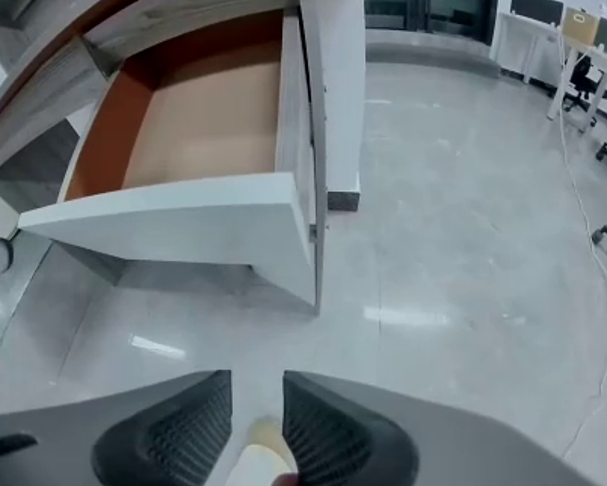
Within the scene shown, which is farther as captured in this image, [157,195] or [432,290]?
[432,290]

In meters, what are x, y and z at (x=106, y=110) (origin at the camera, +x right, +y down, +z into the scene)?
(-0.179, -0.134, 0.153)

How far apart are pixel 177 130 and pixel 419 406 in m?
0.266

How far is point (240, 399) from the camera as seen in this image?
0.523 meters

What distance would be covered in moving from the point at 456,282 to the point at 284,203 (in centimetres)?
80.3

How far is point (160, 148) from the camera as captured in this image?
18.8 centimetres

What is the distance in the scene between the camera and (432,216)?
0.850 meters

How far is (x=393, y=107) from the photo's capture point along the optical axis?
1.428 m

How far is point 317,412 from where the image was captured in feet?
0.264

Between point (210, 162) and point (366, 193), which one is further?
point (366, 193)

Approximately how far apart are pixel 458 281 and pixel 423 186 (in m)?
0.442

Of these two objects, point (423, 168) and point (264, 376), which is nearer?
point (264, 376)

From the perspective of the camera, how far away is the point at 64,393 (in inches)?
18.83

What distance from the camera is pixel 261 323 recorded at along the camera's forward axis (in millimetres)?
648

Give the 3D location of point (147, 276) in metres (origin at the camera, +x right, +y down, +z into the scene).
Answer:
(-0.617, 0.129, 0.766)

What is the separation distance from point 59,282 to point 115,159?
879 mm

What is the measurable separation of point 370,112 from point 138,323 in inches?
66.65

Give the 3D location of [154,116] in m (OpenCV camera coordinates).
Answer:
(-0.156, -0.144, 0.203)

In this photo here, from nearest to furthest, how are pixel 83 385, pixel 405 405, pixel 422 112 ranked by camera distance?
1. pixel 405 405
2. pixel 83 385
3. pixel 422 112

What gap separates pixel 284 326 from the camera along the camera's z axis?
0.641 m

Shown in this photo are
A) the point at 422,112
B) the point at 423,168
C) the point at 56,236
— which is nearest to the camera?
the point at 56,236

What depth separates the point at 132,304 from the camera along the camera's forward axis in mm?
698

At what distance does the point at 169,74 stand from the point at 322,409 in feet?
1.171
